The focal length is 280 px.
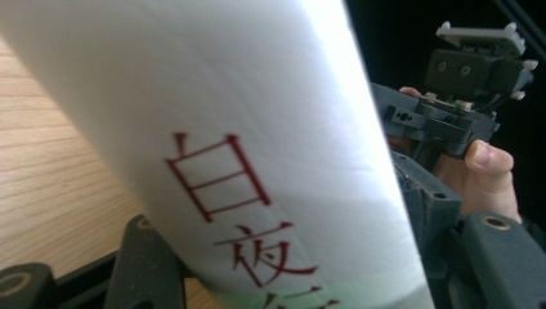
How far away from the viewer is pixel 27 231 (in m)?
0.103

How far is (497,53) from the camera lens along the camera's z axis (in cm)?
19.5

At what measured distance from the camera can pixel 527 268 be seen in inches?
2.15

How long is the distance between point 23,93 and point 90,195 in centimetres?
5.8

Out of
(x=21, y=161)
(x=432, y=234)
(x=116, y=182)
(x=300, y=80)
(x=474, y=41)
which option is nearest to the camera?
(x=300, y=80)

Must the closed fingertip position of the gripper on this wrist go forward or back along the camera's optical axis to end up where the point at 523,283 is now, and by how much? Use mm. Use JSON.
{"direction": "back", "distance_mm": 63}

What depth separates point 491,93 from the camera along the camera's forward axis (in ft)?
0.653

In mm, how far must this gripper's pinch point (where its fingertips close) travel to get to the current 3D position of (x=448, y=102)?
165

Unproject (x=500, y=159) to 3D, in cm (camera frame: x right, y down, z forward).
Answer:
(14.7, 0.3, 17.9)

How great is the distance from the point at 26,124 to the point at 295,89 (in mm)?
136

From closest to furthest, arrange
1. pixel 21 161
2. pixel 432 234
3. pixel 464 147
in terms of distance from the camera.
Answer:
pixel 432 234
pixel 21 161
pixel 464 147

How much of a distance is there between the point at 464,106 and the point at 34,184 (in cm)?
25.8

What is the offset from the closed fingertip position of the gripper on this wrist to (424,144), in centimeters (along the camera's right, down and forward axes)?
(9.5, -1.4, 7.9)

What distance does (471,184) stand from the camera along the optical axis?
19.9cm

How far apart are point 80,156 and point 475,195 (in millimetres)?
249

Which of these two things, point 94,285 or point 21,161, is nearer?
point 94,285

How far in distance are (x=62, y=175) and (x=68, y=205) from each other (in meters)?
0.015

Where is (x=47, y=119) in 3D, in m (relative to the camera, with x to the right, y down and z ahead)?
(-0.107, -0.017, 0.131)

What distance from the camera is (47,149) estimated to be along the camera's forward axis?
123mm

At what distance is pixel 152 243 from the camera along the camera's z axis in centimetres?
6.3

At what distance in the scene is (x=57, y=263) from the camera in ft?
0.344

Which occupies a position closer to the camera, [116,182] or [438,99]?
[116,182]

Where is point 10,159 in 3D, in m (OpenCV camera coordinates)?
(-0.106, 0.002, 0.112)

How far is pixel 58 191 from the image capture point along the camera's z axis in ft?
0.386

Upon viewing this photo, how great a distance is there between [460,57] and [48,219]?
0.267 m

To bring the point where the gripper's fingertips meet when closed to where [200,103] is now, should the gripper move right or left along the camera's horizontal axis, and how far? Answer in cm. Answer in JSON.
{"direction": "left", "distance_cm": 2.2}

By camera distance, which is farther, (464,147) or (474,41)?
(474,41)
